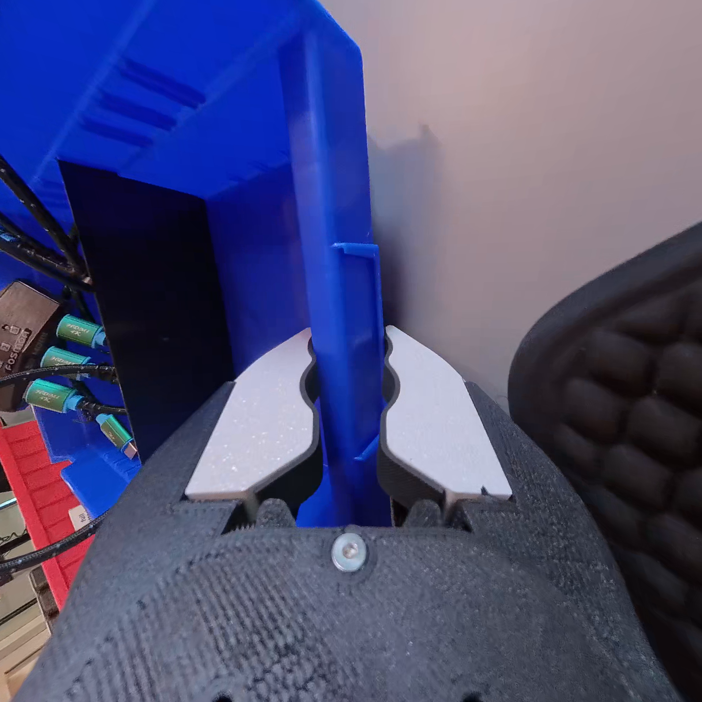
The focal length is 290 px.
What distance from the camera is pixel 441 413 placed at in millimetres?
83

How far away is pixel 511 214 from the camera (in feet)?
0.349

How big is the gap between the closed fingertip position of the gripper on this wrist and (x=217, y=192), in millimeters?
127

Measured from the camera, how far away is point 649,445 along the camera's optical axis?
0.272 feet

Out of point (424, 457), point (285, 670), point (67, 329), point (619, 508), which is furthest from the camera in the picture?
point (67, 329)

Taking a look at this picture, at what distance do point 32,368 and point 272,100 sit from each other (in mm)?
276

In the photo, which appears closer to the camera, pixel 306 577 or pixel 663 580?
pixel 306 577

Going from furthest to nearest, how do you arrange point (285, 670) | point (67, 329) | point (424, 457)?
1. point (67, 329)
2. point (424, 457)
3. point (285, 670)

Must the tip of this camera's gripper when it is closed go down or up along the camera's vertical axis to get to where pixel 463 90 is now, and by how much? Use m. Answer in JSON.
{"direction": "up", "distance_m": 0.085}

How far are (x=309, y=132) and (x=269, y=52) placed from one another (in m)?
0.028

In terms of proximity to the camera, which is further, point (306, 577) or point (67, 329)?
point (67, 329)

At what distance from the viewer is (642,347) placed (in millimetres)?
80

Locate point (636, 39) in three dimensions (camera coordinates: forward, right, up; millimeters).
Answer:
(80, 78, 85)

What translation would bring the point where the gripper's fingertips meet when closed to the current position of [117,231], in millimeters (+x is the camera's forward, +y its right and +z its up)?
(12, -123, 54)

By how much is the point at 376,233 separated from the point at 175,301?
13.3cm

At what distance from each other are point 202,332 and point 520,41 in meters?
0.209

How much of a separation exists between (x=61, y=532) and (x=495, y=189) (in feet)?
2.078

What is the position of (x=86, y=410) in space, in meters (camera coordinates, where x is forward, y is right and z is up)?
(0.242, -0.217, -0.048)

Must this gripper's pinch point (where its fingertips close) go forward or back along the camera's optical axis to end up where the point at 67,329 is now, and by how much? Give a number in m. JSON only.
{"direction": "forward", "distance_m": 0.091}

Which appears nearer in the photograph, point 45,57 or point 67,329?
point 45,57

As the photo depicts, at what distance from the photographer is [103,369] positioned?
0.747 ft

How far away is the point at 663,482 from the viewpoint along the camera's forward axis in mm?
83

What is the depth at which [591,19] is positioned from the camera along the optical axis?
8.4cm

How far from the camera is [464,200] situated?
114mm

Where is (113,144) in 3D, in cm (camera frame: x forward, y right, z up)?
(13.2, -10.6, 9.3)

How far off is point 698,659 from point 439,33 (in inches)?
8.64

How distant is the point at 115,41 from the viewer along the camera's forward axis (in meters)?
0.086
